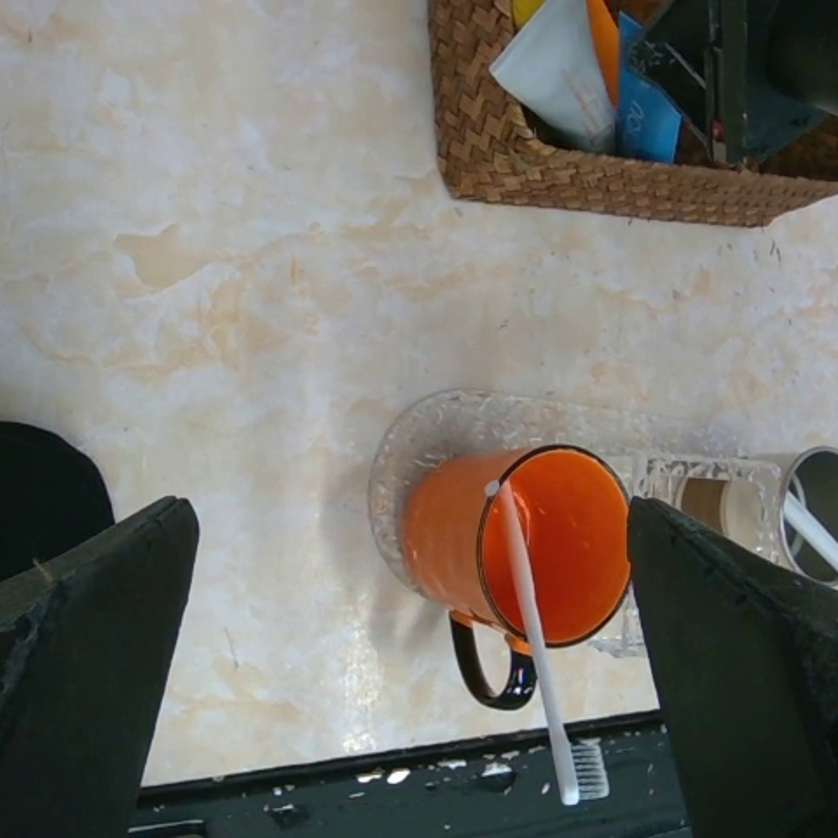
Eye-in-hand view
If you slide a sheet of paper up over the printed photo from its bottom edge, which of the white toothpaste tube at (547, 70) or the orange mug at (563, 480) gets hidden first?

the orange mug

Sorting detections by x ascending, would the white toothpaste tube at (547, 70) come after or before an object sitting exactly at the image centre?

after

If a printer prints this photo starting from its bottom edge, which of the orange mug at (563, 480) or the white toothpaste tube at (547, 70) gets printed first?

the orange mug

